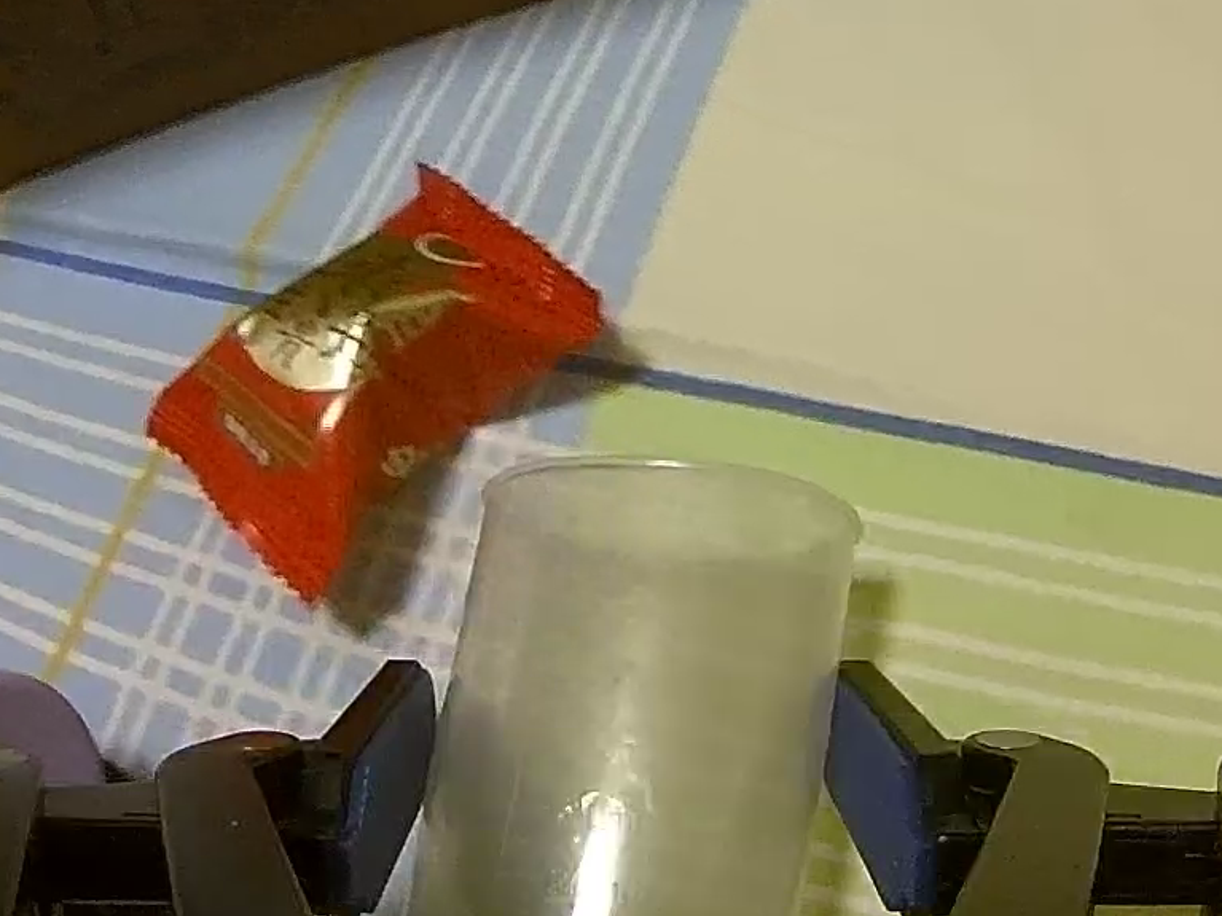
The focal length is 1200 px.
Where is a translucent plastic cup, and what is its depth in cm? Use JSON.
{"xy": [641, 736], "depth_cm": 12.0}
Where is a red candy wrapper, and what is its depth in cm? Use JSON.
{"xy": [378, 383], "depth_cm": 18.0}
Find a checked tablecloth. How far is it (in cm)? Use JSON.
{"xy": [1111, 64], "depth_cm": 22.4}
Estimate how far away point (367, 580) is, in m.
0.188
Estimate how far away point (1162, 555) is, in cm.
17.3
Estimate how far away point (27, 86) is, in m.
0.222
